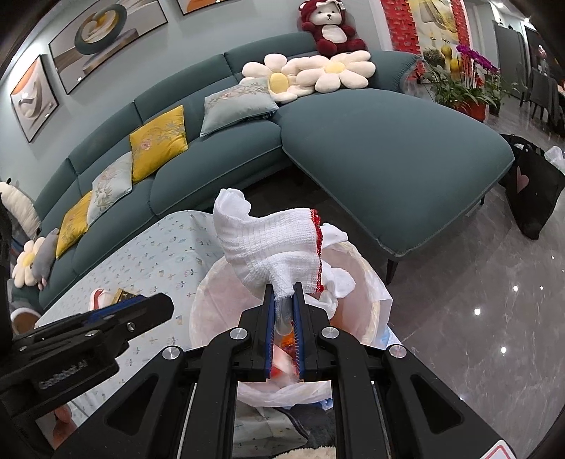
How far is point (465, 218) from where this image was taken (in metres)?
0.723

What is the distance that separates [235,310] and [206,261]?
12.8cm

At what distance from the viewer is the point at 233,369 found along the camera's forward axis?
0.064 m

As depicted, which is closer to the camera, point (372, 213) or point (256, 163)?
point (372, 213)

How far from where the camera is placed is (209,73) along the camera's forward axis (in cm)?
110.5

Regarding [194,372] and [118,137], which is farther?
[118,137]

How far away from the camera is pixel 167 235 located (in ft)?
1.576

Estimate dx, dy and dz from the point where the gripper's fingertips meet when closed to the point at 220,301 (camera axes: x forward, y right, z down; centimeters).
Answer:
(19.1, -10.0, 6.3)

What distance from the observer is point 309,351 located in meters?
0.073

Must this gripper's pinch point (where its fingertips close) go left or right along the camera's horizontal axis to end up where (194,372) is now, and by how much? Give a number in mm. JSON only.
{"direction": "left", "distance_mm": 33}

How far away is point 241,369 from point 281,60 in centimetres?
160.5

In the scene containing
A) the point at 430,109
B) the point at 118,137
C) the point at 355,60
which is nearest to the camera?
the point at 430,109

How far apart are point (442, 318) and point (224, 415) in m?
0.744

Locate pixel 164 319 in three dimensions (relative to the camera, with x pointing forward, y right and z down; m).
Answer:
(0.116, -0.075, 0.051)

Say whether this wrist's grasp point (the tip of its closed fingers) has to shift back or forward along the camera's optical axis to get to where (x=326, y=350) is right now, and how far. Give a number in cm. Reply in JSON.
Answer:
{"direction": "back", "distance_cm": 5.5}

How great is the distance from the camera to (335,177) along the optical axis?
1.884ft

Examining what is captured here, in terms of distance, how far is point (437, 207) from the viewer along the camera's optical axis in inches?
15.77

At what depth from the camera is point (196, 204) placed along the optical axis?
0.937 metres

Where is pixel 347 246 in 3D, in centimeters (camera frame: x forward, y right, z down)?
(28.2, 8.4, 1.2)

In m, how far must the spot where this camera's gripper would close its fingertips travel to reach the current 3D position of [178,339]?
0.253

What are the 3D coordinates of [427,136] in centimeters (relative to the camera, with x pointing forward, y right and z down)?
(50.8, 43.4, -30.8)

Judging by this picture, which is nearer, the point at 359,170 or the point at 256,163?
the point at 359,170

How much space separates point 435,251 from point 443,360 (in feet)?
1.332

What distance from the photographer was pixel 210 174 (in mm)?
888

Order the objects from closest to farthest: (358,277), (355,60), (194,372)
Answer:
(194,372)
(358,277)
(355,60)

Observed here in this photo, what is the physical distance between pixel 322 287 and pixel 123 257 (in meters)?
0.606

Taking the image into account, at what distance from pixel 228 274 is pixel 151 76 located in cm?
163.6
